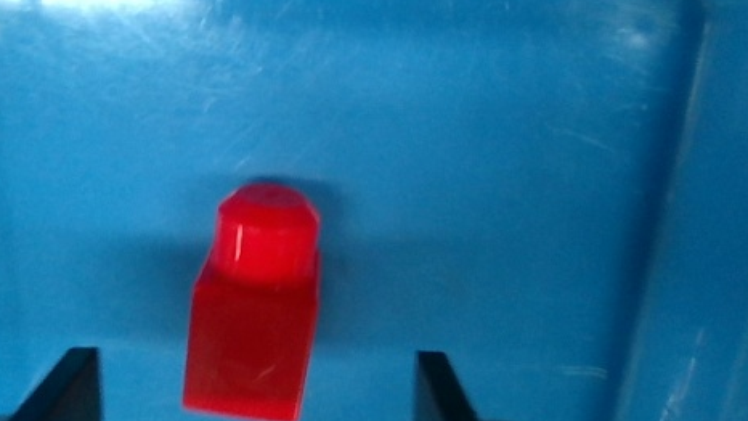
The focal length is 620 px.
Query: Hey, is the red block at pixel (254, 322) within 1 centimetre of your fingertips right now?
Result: no
